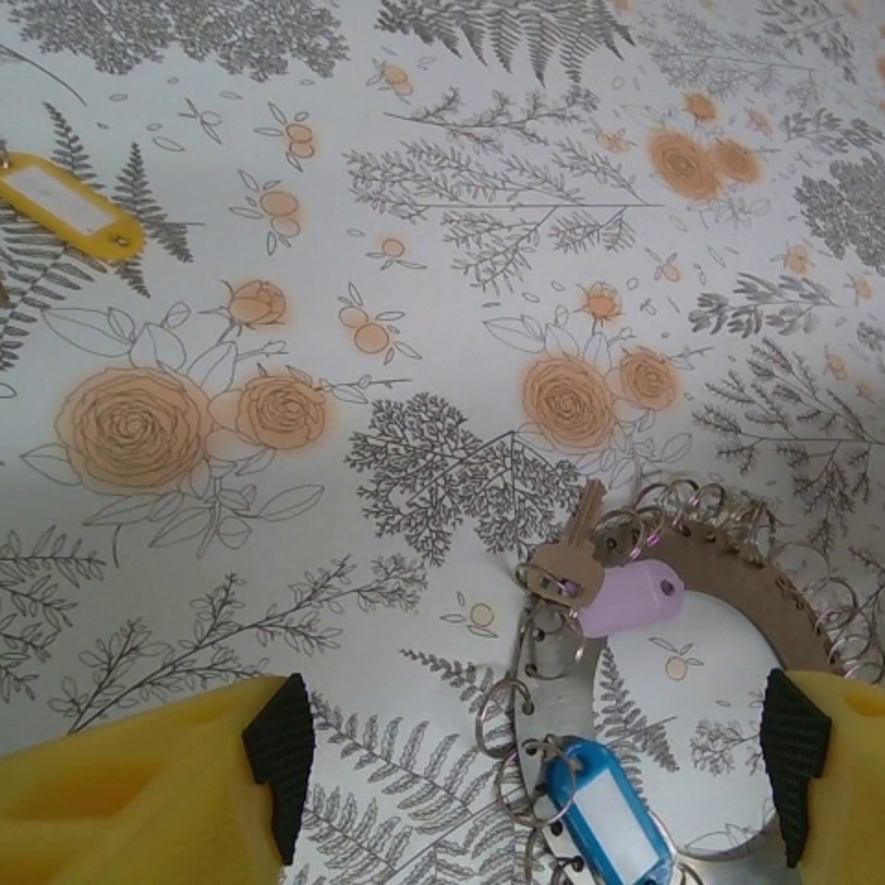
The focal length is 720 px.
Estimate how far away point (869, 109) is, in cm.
49.1
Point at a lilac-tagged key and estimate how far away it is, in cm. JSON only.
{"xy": [625, 600], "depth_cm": 24.7}
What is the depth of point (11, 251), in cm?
21.2
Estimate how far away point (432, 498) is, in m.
0.24
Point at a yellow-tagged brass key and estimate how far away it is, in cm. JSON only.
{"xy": [61, 200], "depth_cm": 22.1}
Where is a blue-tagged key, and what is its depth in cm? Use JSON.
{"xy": [607, 821], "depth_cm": 20.9}
